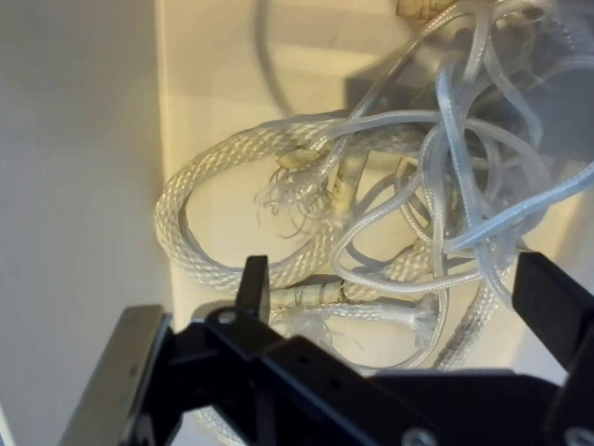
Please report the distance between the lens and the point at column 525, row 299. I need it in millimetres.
152 mm
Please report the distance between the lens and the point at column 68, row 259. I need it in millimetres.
268 mm
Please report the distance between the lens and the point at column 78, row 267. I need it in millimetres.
279 mm
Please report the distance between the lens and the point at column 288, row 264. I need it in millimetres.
328 mm
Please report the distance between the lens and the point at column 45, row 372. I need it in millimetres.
272 mm
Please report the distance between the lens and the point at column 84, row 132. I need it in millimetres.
255 mm
